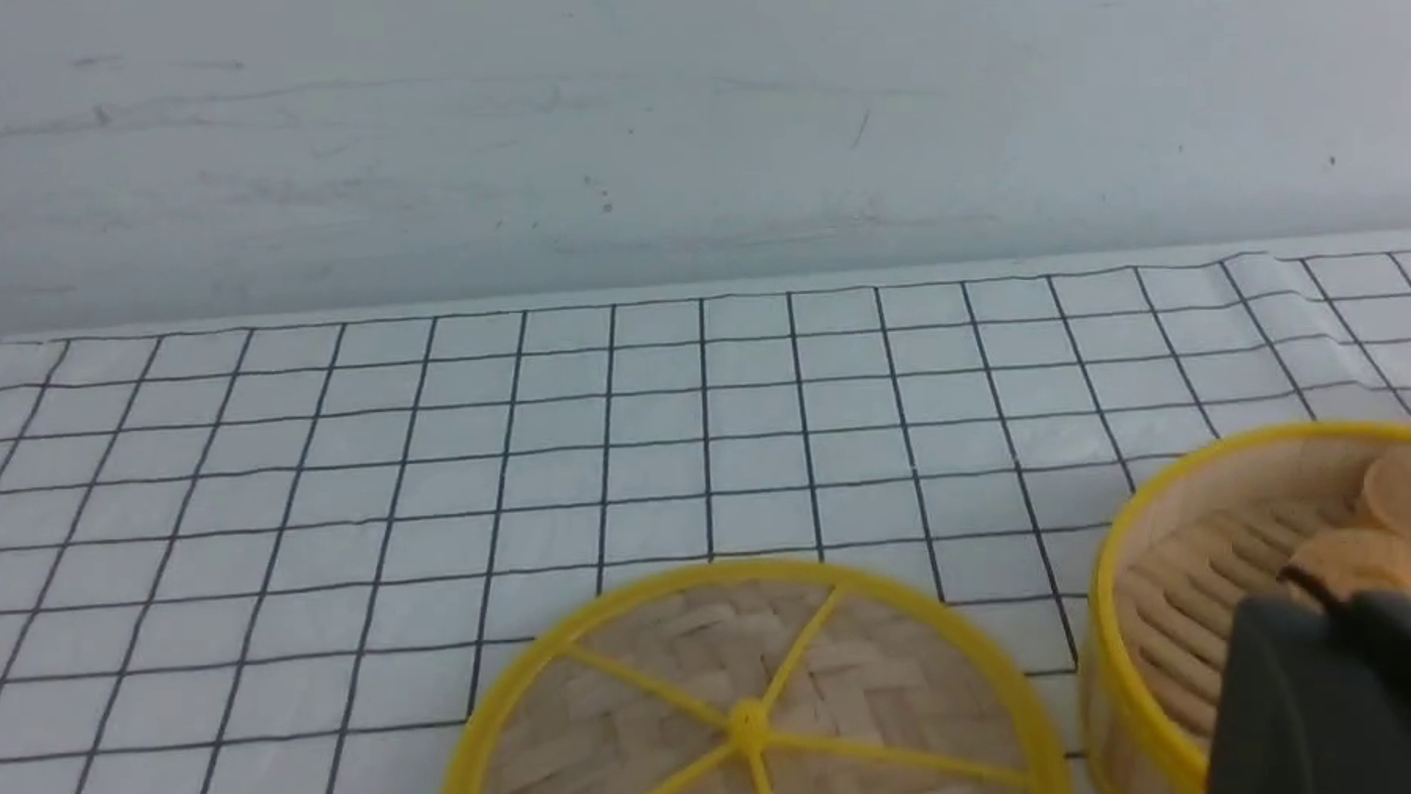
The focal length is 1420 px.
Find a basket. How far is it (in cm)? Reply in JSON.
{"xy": [770, 731], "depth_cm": 49.5}
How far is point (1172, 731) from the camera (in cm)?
45.4
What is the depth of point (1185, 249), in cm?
80.4
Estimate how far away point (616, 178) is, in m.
0.777
